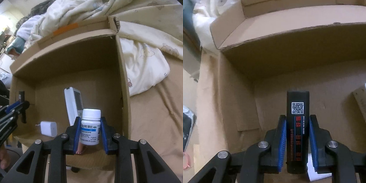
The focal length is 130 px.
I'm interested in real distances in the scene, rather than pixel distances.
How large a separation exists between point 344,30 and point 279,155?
13.2 cm

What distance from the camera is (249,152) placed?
2.89 inches

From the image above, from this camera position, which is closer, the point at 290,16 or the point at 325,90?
the point at 290,16

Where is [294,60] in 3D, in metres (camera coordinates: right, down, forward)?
(0.027, -0.041, 0.174)

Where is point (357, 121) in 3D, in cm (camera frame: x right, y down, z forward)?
(13.0, 5.1, 18.0)

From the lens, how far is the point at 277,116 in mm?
206

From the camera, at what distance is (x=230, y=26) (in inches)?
6.60

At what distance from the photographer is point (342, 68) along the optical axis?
0.663 ft

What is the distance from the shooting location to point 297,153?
0.104m

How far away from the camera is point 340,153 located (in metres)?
0.064

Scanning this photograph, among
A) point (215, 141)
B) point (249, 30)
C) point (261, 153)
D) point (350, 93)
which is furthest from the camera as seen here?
point (215, 141)

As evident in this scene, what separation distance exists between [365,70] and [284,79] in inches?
5.65

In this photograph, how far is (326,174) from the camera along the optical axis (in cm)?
15.0

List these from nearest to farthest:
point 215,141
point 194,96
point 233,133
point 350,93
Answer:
1. point 233,133
2. point 350,93
3. point 215,141
4. point 194,96

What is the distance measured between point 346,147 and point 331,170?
1.7 cm

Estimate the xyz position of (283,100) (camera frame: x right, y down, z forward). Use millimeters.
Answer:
(14, 15, 209)

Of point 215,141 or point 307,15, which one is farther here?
point 215,141

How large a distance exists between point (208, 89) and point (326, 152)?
0.299 m

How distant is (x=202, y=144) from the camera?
0.820ft

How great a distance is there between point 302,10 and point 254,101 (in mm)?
179

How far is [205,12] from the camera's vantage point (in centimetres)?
25.9

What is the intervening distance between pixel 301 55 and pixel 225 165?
0.146m
